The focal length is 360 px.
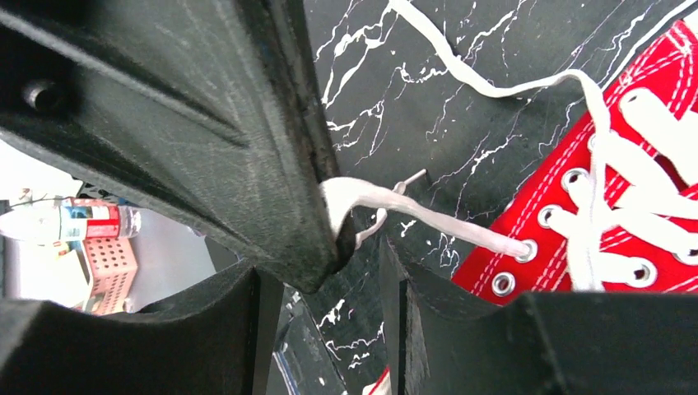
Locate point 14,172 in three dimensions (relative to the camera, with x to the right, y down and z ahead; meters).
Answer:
(-0.283, -0.024, 0.298)

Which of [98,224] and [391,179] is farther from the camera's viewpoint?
[98,224]

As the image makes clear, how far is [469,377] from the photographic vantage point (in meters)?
0.051

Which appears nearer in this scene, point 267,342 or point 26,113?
point 26,113

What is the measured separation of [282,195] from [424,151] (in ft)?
0.576

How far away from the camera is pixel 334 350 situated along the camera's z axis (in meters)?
0.294

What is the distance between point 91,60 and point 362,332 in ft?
0.813

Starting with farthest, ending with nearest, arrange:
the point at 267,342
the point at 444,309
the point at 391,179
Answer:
the point at 391,179, the point at 267,342, the point at 444,309

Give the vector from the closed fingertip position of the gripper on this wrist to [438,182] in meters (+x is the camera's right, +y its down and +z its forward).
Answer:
(0.064, -0.030, 0.079)

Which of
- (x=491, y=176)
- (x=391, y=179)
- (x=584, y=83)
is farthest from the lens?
(x=391, y=179)

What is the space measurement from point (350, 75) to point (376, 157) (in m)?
0.075

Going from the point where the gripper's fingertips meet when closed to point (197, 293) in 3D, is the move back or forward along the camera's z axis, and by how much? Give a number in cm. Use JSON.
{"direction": "back", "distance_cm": 6.4}

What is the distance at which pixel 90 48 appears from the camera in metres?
0.069

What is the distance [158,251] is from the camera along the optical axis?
24.60 inches

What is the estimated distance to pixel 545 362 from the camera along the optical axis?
32 mm

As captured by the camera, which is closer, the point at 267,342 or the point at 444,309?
the point at 444,309

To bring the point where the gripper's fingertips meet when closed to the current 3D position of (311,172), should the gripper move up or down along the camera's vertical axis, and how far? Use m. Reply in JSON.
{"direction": "up", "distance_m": 0.024}

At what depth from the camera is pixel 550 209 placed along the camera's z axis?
0.134 metres

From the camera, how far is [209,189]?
0.260 ft

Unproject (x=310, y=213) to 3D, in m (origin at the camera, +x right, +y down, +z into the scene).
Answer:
(-0.008, 0.003, 0.075)

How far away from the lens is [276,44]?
6.9 centimetres

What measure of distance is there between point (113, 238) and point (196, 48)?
2.511 feet

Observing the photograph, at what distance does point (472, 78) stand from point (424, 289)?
0.545ft

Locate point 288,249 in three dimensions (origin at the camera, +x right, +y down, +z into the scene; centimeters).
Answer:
(-1.3, 1.1, 7.8)

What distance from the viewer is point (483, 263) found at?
0.487ft

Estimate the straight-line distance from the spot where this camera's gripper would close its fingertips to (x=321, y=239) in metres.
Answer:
0.074

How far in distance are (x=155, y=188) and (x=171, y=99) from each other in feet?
0.068
